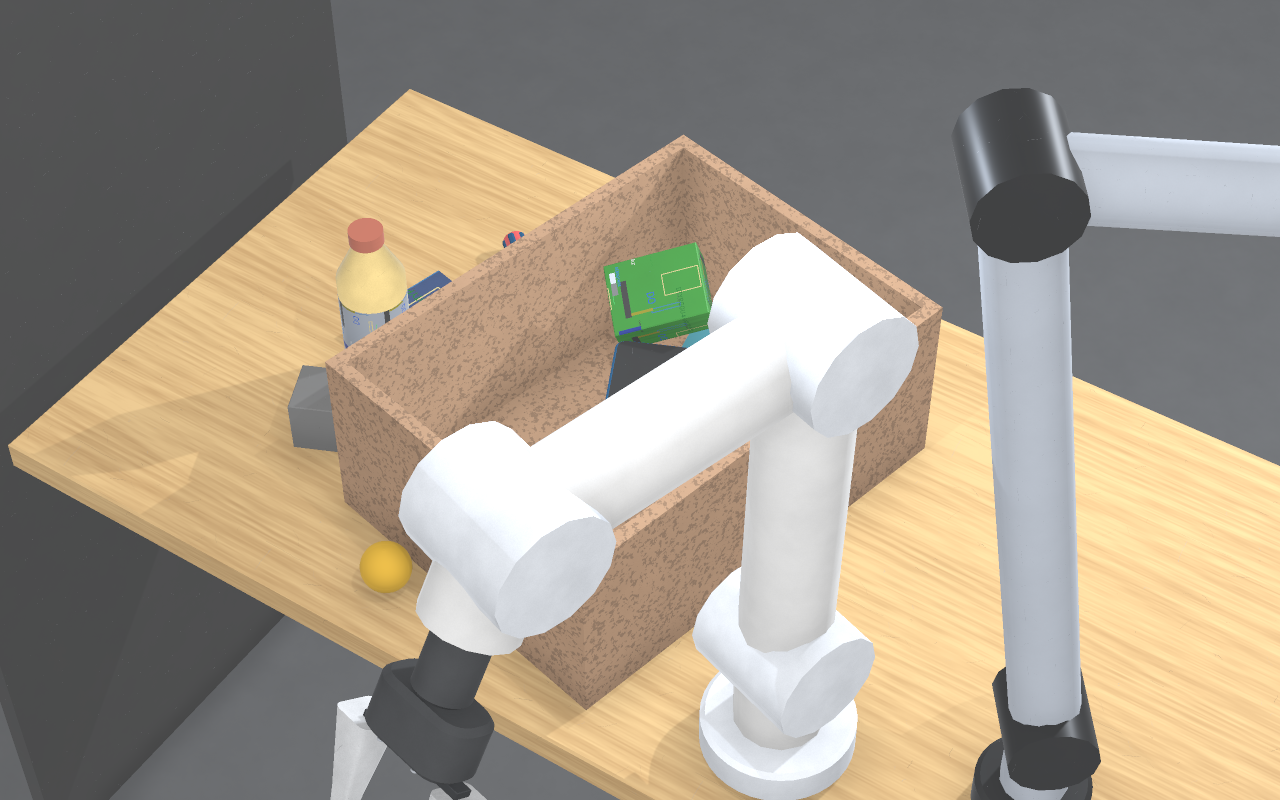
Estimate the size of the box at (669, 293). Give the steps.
Actual size ≈ 8.6 cm
Edge pixels: (610, 308), (708, 284)
Size in pixels = √((708 − 610)² + (308 − 284)²) = 101 px
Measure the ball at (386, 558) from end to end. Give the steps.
Actual size ≈ 4.1 cm
Edge pixels: (386, 541), (386, 592)
Size in pixels = 592 − 541 = 51 px
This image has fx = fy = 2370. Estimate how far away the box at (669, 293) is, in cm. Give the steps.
Depth = focal length × actual size / size in pixels = 2370 × 8.6 / 101 = 201.8 cm
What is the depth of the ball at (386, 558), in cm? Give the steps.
Depth = focal length × actual size / size in pixels = 2370 × 4.1 / 51 = 190.5 cm
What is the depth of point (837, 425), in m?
1.51
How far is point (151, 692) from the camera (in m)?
2.63
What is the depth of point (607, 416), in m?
1.46
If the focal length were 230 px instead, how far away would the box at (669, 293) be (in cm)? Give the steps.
Depth = focal length × actual size / size in pixels = 230 × 8.6 / 101 = 19.6 cm
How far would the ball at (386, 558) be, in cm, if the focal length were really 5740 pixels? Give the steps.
Depth = focal length × actual size / size in pixels = 5740 × 4.1 / 51 = 461.5 cm
